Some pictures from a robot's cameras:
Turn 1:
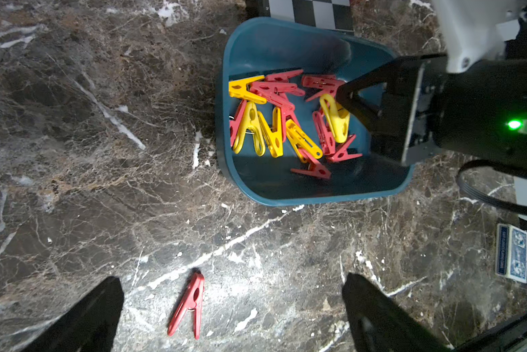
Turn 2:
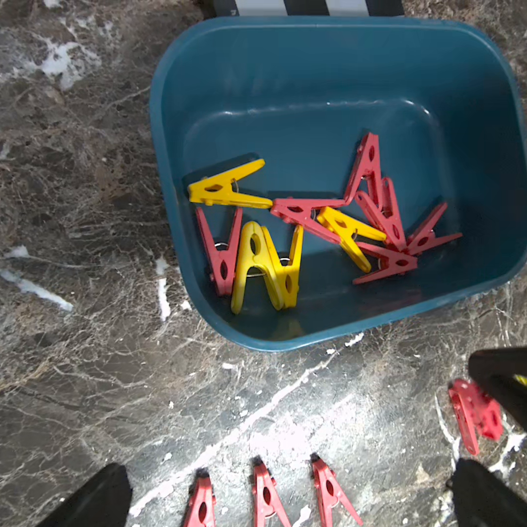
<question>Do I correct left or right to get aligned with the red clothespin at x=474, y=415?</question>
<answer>right</answer>
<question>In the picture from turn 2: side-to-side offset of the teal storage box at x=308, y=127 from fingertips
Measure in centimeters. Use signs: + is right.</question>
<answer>1.7</answer>
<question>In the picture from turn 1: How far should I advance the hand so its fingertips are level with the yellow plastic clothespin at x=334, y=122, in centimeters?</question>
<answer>17.1</answer>
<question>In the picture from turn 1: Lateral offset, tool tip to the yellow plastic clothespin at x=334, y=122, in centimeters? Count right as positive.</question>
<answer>11.3</answer>
